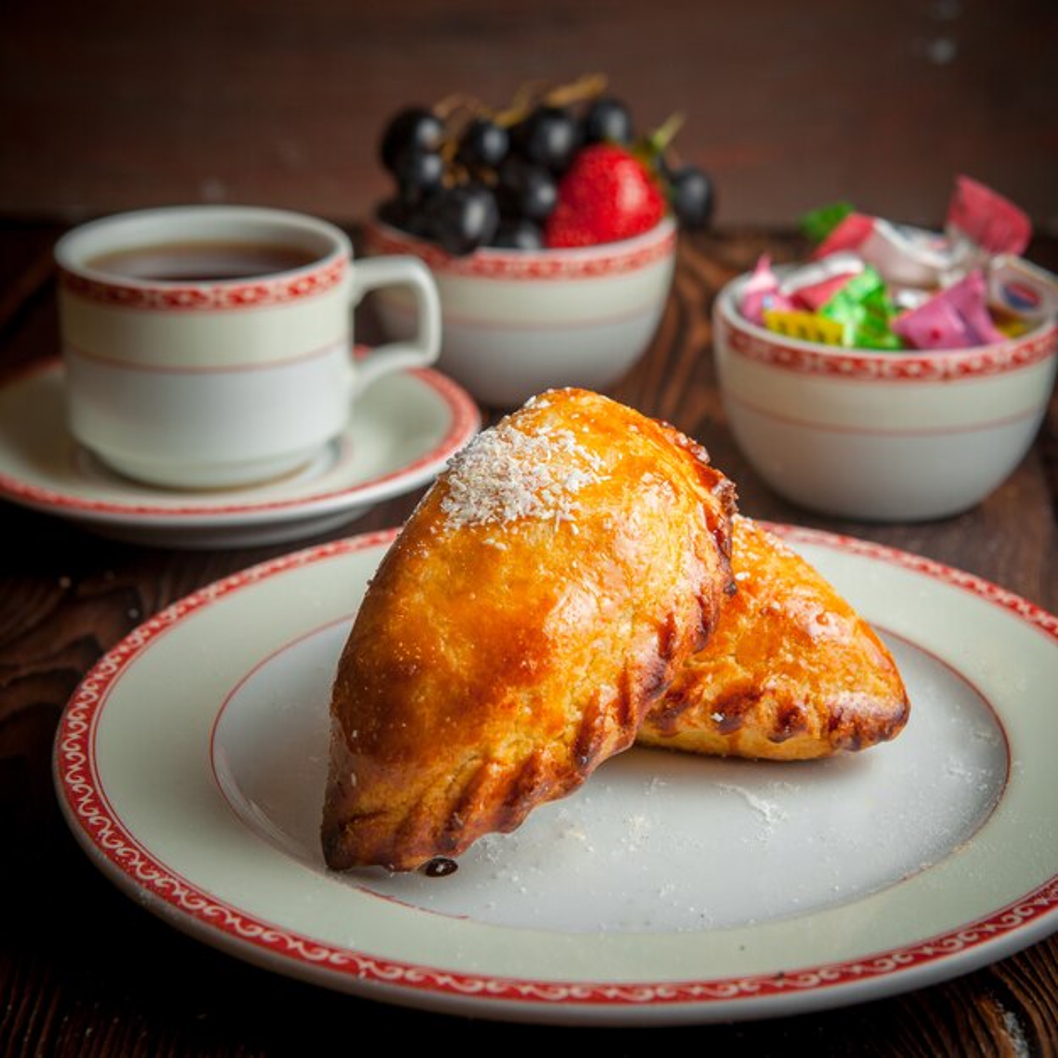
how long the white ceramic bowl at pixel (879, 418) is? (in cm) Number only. 8.9
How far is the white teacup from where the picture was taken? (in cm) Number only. 69.5
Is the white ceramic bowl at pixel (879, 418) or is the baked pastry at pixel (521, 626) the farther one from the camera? white ceramic bowl
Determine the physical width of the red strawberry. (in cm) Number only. 3.8
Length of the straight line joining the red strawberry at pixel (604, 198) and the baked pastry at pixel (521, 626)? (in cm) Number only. 30.5
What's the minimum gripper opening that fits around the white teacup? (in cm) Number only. 7.8
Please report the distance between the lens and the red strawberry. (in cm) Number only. 79.6
